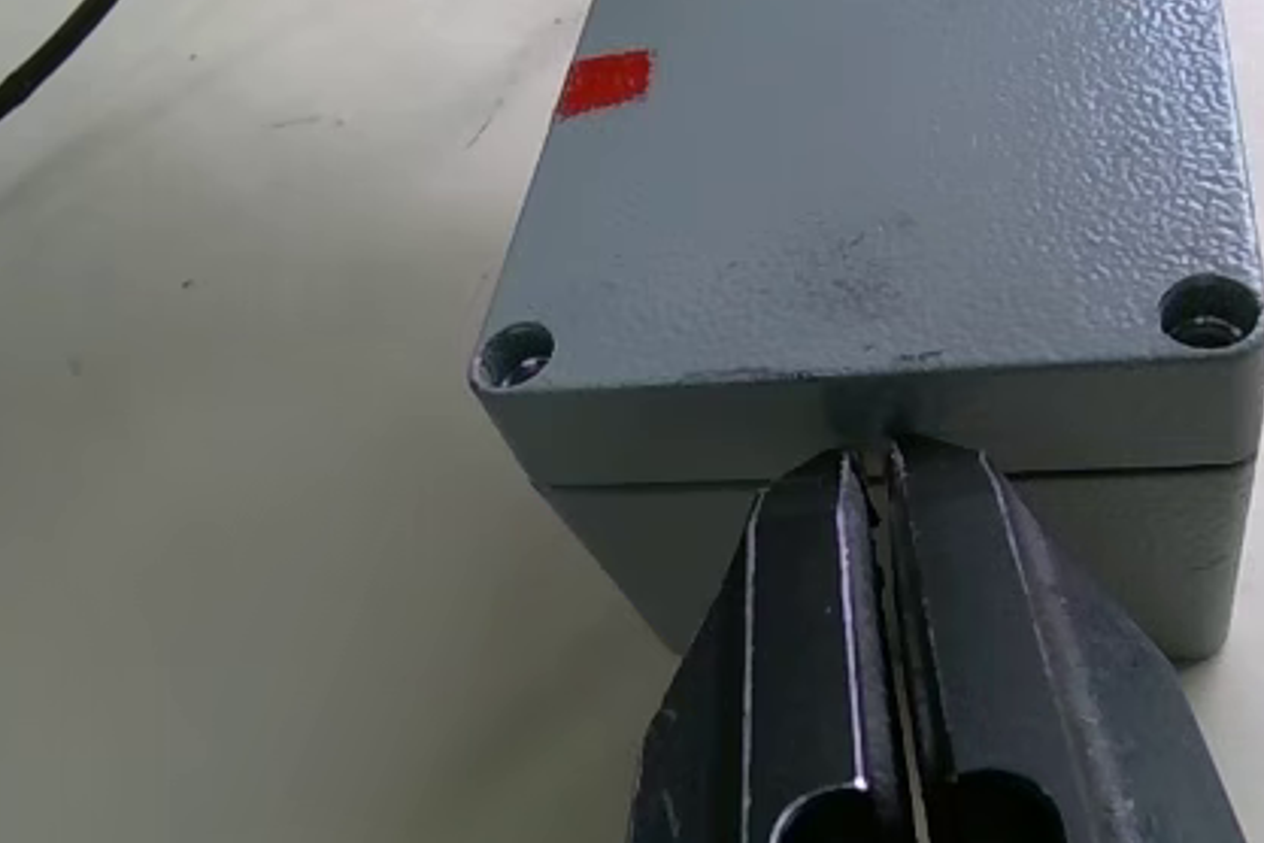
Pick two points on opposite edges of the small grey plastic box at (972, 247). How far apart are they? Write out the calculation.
True size ≈ 6.7 cm
Edge pixels: (512, 239), (1255, 253)
Size in the image = √((1255 − 512)² + (253 − 239)²) = 743 px
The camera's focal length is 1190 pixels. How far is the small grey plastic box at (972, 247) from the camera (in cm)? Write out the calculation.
Distance = focal length × true size / size in the image = 1190 × 6.7 / 743 = 10.7 cm
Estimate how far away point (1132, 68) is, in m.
0.11
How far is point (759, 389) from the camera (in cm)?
9.8
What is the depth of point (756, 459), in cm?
10.6
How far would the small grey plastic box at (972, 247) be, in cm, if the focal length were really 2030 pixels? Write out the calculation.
Distance = focal length × true size / size in the image = 2030 × 6.7 / 743 = 18.3 cm
